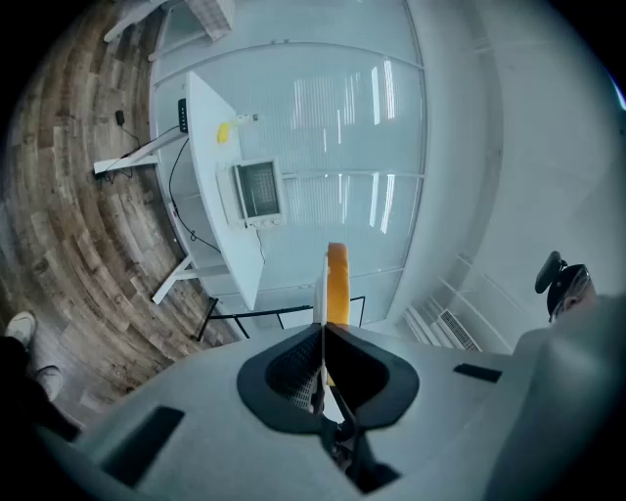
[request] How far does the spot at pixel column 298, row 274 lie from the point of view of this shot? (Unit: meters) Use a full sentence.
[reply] In camera coordinates, the spot at pixel column 298, row 274 has a depth of 1.49 m.
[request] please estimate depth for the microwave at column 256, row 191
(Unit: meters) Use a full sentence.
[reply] From where the picture was taken, the microwave at column 256, row 191 is about 1.02 m away.
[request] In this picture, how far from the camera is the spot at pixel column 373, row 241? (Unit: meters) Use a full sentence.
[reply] The distance from the camera to the spot at pixel column 373, row 241 is 1.44 m.
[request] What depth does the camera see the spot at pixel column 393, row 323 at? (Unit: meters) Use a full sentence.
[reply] In this image, the depth of the spot at pixel column 393, row 323 is roughly 2.27 m.
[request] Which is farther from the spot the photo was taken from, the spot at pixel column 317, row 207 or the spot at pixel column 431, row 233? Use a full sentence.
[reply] In this photo, of the spot at pixel column 317, row 207 and the spot at pixel column 431, row 233, the more distant one is the spot at pixel column 431, row 233.
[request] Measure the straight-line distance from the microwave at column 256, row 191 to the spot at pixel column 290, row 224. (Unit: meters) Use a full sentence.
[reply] The actual distance between the microwave at column 256, row 191 and the spot at pixel column 290, row 224 is close to 0.38 m.
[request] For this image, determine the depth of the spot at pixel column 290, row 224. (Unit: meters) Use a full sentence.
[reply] The distance from the camera to the spot at pixel column 290, row 224 comes out to 1.23 m.
